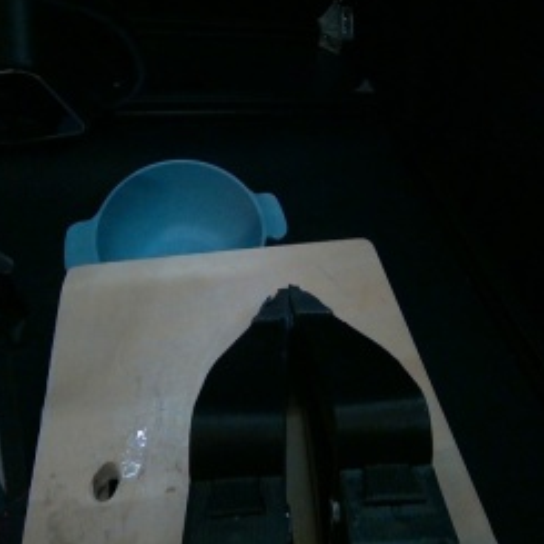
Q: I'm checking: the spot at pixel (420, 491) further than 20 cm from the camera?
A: no
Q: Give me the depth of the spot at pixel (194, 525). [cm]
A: 6.6 cm
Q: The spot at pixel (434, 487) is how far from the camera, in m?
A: 0.070 m
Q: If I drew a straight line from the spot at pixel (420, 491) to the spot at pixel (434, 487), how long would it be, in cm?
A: 0.3 cm
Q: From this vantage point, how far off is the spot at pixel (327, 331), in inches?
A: 4.0 in
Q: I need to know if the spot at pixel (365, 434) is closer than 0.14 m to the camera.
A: yes
